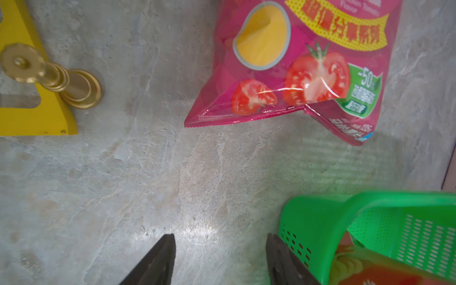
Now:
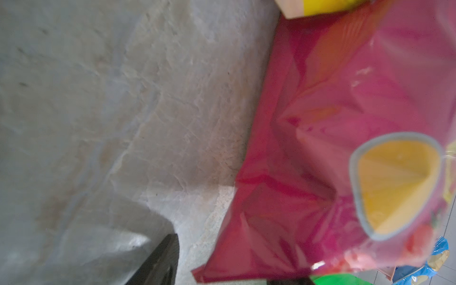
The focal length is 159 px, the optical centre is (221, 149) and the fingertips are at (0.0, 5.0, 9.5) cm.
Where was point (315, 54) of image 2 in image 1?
out of view
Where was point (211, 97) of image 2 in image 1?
[186, 42]
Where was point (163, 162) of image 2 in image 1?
[169, 84]
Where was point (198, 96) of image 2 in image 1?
[178, 44]
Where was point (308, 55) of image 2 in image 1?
out of view
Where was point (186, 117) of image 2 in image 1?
[175, 58]
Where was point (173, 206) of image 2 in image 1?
[181, 109]
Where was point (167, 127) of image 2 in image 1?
[166, 65]
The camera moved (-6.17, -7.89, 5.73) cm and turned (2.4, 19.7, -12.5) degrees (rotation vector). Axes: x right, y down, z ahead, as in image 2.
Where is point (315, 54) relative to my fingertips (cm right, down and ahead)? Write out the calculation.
In image 1: out of view, so can't triangulate
Depth ≈ 8.1 cm
Right of the camera ≈ 4.7 cm
Down from the camera ≈ -4.5 cm
Offset = (right, down, depth) - fingertips = (4.7, -4.5, 8.1) - (0.0, 5.0, 9.5) = (4.7, -9.5, -1.4) cm
Would closing now pinch that exact spot? no
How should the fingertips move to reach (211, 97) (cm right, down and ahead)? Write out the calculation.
In image 1: (186, 42)
Lens distortion: small, but non-square pixels can throw off triangulation
Depth ≈ 9.3 cm
Right of the camera ≈ -0.6 cm
Down from the camera ≈ -2.8 cm
Offset = (right, down, depth) - fingertips = (-0.6, -2.8, 9.3) - (0.0, 5.0, 9.5) = (-0.6, -7.8, -0.2) cm
Would closing now pinch that exact spot? no
